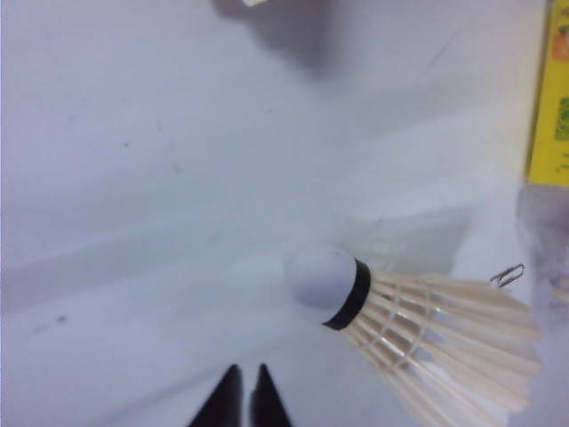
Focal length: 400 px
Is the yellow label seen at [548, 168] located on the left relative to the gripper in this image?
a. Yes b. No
b
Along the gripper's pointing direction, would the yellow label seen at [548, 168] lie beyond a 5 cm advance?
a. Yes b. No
a
